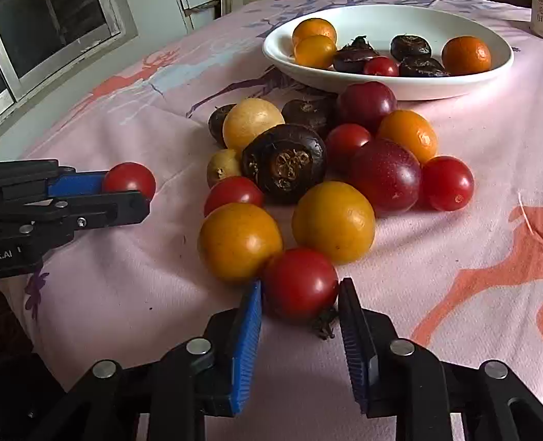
Need depth of the surface at [316, 295] from the camera.
1) 2.8 cm 2) 5.6 cm 3) 11.2 cm
3
If I drew a straight line from the surface at [316, 295] to the surface at [364, 371], how long would it be?
1) 4.1 cm 2) 6.4 cm
1
Work out how far the surface at [364, 371] is from the camera's viewpoint.
1) 4.4 cm 2) 7.3 cm 3) 11.9 cm
2
